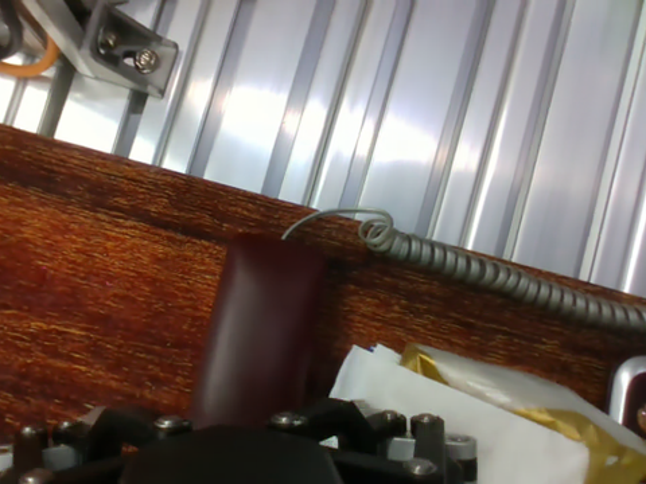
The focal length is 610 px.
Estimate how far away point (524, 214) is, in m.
0.303
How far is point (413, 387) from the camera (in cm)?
22.7
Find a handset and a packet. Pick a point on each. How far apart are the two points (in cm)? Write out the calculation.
Handset: at (260, 330), depth ≈ 27.1 cm
Packet: at (491, 395), depth ≈ 21.4 cm
Offset in the image plane ≈ 8.1 cm
Depth offset = 27.1 − 21.4 = 5.7 cm
Distance = √(offset in the image plane² + depth offset²) = √(8.1² + 5.7²) = 9.9 cm
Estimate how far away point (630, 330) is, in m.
0.283
